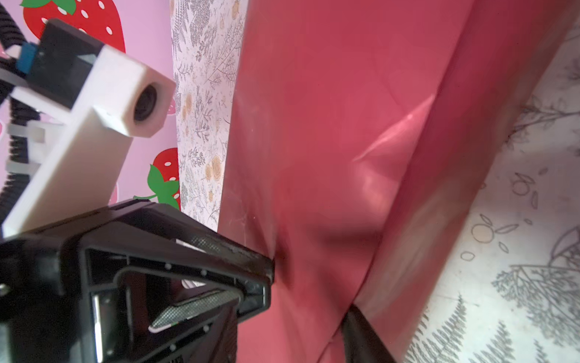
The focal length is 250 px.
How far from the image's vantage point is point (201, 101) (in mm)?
444

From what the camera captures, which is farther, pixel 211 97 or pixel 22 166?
pixel 211 97

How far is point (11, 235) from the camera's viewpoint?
0.097 metres

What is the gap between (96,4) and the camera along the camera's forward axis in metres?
0.555

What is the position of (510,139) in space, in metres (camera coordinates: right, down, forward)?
(0.100, -0.018, 0.112)

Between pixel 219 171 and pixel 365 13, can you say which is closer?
pixel 365 13

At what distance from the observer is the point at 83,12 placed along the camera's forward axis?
0.542 metres

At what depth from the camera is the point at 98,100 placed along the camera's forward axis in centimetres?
10.5

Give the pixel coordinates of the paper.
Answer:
(343, 117)

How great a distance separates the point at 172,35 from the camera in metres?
0.576

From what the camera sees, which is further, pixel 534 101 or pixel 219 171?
pixel 219 171

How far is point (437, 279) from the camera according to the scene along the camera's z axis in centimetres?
14.0

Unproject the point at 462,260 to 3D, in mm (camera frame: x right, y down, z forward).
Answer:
(90, 39, 130)

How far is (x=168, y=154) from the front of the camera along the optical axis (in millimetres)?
649

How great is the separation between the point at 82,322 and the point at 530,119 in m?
0.201

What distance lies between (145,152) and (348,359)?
66.5 centimetres

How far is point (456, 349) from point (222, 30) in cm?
40.8

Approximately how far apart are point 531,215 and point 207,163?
1.359ft
